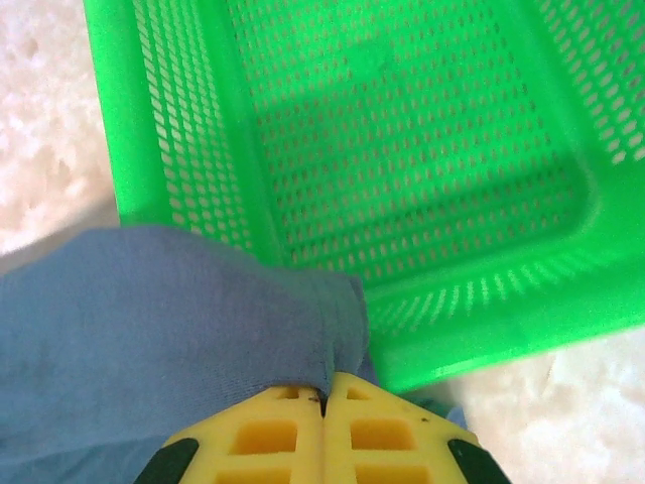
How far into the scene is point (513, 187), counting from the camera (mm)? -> about 233 millimetres
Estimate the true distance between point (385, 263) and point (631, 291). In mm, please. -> about 124 millimetres
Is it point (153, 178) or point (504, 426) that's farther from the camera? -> point (504, 426)
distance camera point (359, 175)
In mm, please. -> about 247 millimetres
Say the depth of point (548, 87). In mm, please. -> about 238 millimetres
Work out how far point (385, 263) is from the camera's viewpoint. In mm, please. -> about 235 millimetres
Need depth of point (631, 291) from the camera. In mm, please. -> about 129 millimetres
